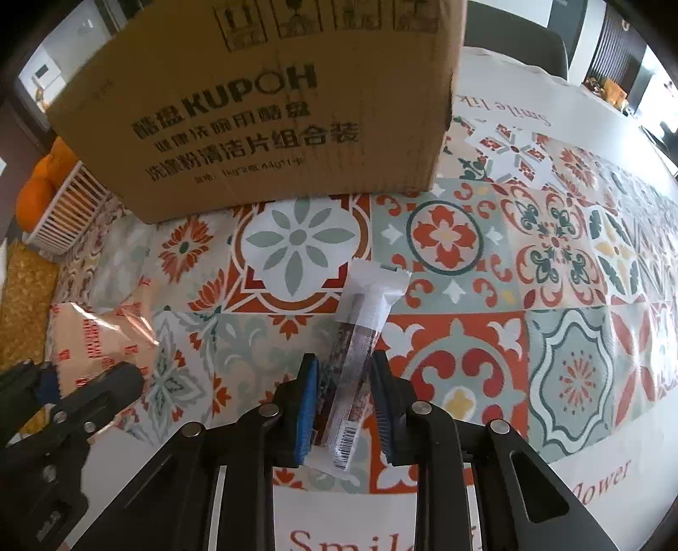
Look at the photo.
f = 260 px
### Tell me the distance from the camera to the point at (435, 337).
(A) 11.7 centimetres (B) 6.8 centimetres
(A) 11.7 centimetres

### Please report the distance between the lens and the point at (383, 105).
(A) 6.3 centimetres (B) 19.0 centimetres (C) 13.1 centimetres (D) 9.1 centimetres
(D) 9.1 centimetres

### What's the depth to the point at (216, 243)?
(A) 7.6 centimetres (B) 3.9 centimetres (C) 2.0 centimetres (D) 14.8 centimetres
(D) 14.8 centimetres

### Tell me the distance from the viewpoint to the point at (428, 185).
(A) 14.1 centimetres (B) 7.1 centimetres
(A) 14.1 centimetres

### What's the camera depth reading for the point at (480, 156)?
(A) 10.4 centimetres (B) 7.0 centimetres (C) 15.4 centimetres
(C) 15.4 centimetres

